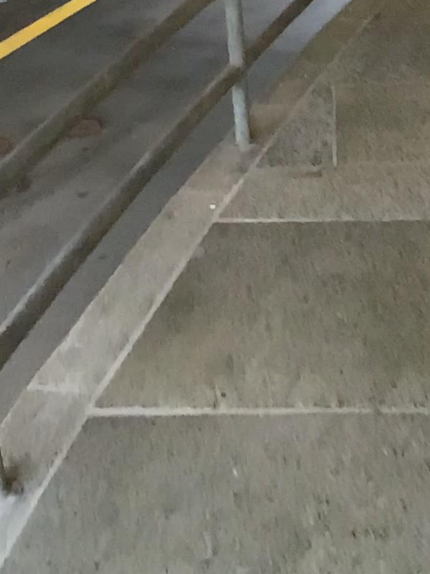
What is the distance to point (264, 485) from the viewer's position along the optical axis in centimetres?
182

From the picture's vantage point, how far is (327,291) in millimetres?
2293

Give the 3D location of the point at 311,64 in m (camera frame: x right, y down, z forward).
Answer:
(0.30, -0.68, 3.39)

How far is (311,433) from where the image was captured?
1.92 metres

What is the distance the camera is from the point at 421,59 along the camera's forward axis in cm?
336

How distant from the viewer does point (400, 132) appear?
2.90 m

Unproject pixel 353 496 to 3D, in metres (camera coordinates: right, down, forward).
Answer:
(0.22, 0.32, 1.78)

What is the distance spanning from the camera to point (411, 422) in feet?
6.28

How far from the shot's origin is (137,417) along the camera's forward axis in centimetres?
201

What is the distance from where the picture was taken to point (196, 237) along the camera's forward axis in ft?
8.31

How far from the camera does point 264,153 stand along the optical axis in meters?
2.87
